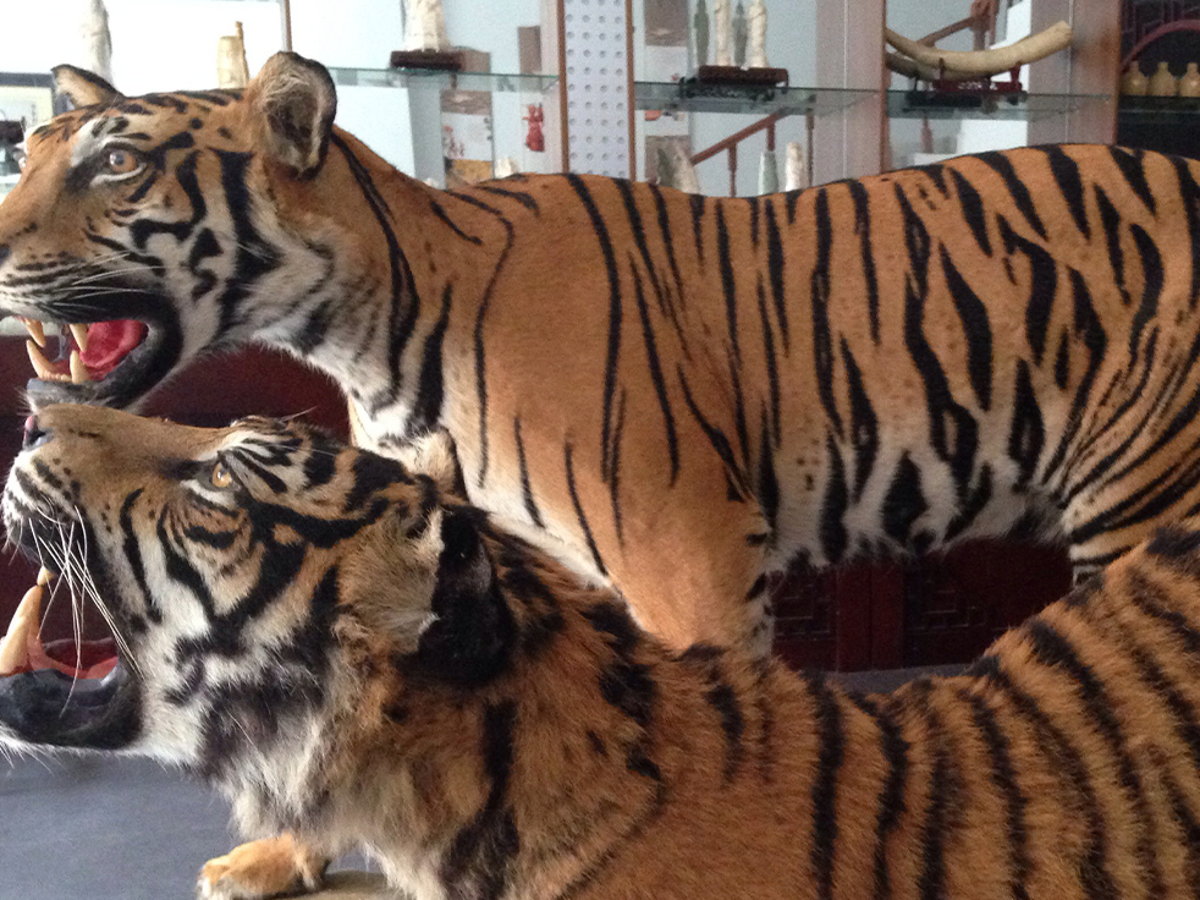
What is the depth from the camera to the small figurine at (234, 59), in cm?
491.8
